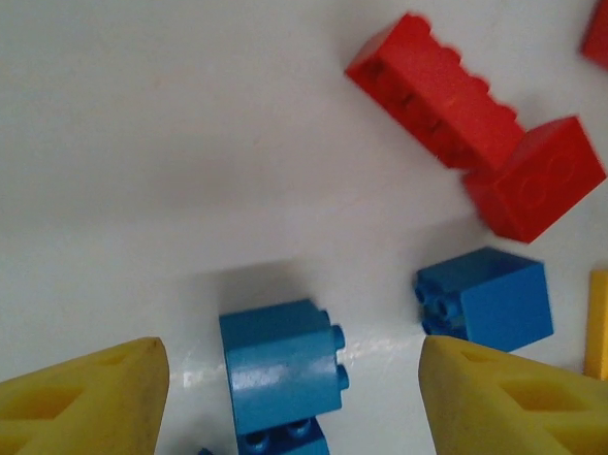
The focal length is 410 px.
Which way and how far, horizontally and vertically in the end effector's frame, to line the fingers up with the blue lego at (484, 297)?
right by 7.3 cm, then down by 2.5 cm

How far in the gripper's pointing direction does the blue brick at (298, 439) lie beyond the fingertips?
2.6 cm

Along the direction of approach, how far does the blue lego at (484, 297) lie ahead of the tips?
5.4 cm

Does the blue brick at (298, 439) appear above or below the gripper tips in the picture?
below

